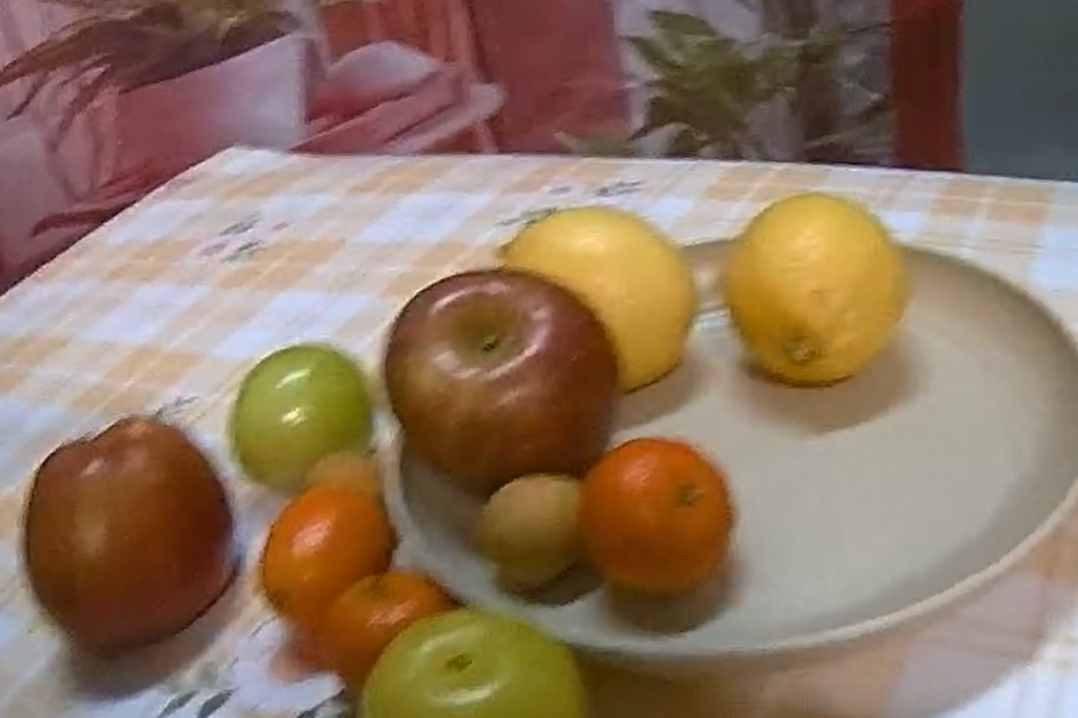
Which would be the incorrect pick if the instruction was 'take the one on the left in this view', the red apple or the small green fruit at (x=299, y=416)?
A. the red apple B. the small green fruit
A
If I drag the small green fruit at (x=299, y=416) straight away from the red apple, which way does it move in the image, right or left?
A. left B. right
A
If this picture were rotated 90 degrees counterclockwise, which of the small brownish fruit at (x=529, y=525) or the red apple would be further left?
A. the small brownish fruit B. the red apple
B
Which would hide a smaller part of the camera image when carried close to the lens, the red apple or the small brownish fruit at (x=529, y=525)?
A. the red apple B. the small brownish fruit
B
